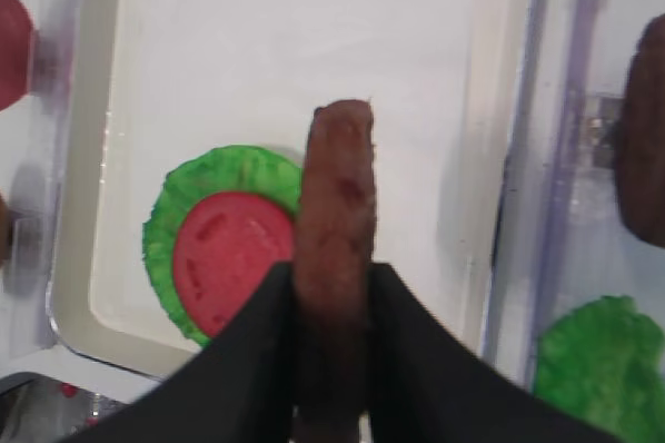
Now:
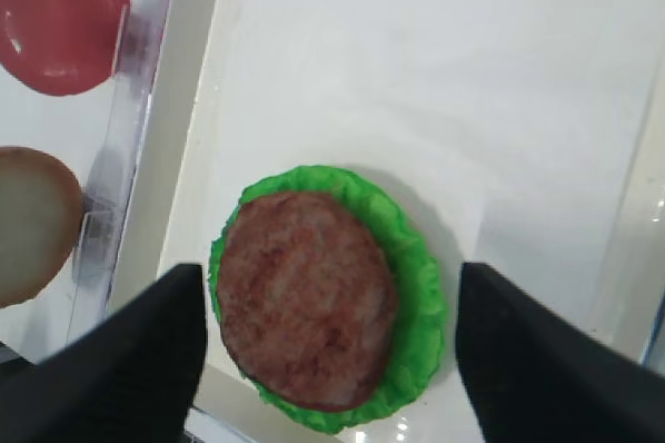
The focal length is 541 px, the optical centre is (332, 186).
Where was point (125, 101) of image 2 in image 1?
[39, 118]
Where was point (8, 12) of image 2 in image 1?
out of view
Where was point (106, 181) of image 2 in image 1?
[29, 193]
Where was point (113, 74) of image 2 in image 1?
[27, 94]
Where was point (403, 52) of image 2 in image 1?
[285, 47]
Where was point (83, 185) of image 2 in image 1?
[7, 198]
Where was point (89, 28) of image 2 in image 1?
[3, 53]
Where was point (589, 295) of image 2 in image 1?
[448, 213]
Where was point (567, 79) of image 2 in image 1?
[409, 54]
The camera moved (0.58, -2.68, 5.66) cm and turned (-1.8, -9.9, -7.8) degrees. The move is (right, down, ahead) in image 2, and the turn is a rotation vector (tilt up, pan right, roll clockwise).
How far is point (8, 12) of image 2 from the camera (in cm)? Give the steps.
Match in image 1: out of view, so can't triangulate
Depth ≈ 26.2 cm
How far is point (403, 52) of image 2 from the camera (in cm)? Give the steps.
Match in image 1: (285, 47)
Lens distortion: small
Corrected for the turn = (285, 47) rotated by (1.8, 9.9, 7.8) degrees = (399, 30)
Shift in y = 30 − 52 = -22 px
Pixels from centre = 30 − 186 = -156 px
Depth = (focal length × move down − pixels from centre × move ahead) ÷ shift = (541 × (-2.68) − (-156) × 5.66) ÷ (-22) = (-1449.88 − (-882.96)) ÷ (-22) = -566.92 ÷ (-22) = 25.8 cm
